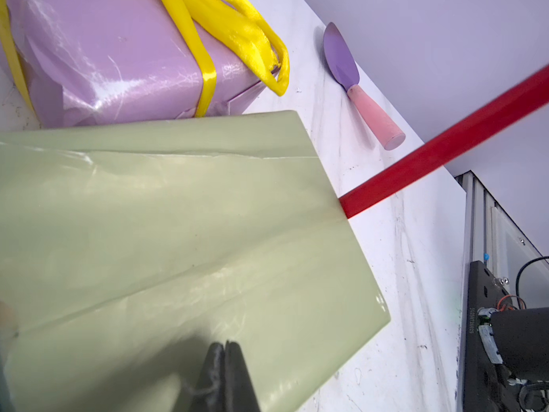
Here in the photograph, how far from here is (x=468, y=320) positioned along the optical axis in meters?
0.351

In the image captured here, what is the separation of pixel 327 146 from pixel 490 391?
27.9cm

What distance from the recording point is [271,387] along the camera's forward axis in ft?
0.346

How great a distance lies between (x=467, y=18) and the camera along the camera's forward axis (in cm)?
44.7

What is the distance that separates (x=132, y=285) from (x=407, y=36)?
557 millimetres

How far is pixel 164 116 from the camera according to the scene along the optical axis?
12.3cm

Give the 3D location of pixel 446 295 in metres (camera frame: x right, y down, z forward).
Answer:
(0.193, 0.097, 0.348)

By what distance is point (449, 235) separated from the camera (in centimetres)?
41.5

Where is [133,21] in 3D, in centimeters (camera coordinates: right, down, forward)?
(-6.5, -8.0, 11.5)

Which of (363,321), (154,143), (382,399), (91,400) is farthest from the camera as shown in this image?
(382,399)

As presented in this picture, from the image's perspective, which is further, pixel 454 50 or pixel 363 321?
pixel 454 50

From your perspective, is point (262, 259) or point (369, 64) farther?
point (369, 64)

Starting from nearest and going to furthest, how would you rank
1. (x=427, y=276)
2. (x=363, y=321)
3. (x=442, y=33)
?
(x=363, y=321) → (x=427, y=276) → (x=442, y=33)

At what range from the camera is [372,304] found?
160mm

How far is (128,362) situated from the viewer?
0.255 ft

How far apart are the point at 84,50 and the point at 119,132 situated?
0.107 feet

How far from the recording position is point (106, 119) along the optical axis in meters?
0.097

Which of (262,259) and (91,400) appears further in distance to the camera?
(262,259)

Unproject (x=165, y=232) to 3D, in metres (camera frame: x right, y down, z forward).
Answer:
(-0.043, 0.010, 0.099)

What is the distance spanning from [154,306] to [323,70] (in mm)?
390

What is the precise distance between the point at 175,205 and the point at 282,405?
8.4cm

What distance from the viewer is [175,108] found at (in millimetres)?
124

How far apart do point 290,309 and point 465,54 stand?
517 mm
